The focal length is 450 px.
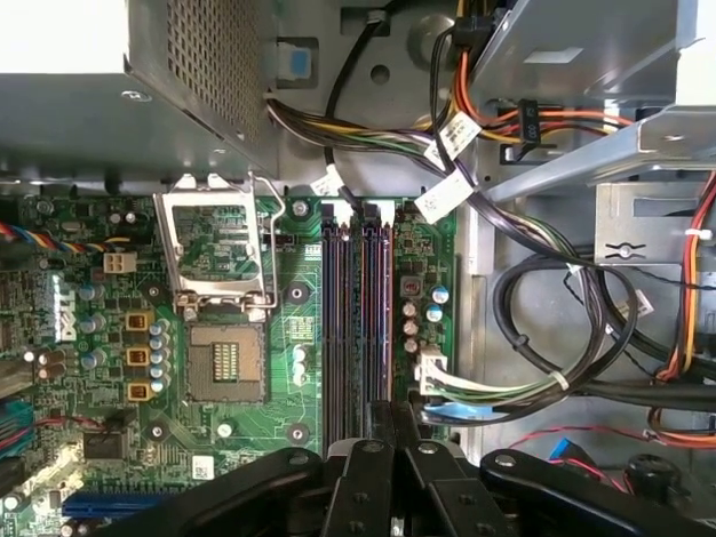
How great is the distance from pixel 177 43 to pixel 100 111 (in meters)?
0.026

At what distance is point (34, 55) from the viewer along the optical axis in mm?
88

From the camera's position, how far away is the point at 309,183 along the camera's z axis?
24.0cm

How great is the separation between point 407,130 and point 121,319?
0.579 ft

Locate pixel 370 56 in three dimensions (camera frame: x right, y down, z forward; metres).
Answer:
(0.006, -0.111, 0.238)

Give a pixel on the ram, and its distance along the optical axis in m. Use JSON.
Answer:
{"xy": [383, 329], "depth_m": 0.219}

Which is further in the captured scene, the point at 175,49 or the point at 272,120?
the point at 272,120

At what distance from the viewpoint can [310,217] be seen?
0.232m

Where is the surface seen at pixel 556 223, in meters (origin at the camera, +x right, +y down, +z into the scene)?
(0.105, -0.024, 0.239)

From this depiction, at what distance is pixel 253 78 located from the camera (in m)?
0.188

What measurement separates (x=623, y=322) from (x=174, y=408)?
0.229 metres

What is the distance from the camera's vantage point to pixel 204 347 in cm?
23.4

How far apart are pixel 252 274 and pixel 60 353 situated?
0.111 m

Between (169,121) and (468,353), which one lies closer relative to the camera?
(169,121)

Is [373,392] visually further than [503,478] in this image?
Yes

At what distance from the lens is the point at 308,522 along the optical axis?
10.2cm

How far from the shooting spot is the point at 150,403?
239mm

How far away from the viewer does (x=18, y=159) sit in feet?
0.588
